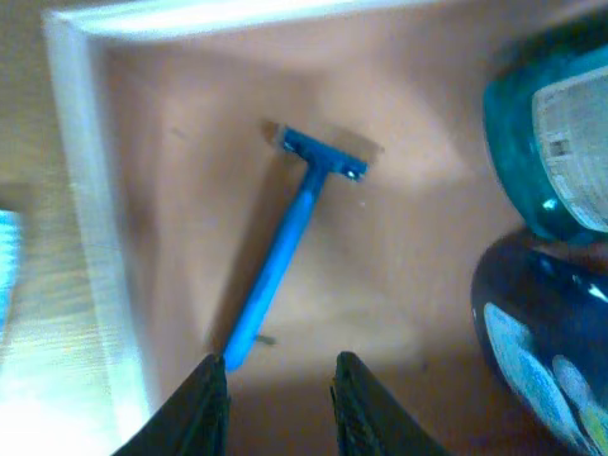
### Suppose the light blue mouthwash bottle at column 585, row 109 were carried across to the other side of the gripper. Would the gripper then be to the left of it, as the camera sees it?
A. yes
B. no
B. no

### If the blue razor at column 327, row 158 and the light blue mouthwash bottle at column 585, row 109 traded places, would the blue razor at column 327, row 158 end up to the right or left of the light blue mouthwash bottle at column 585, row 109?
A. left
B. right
B. right

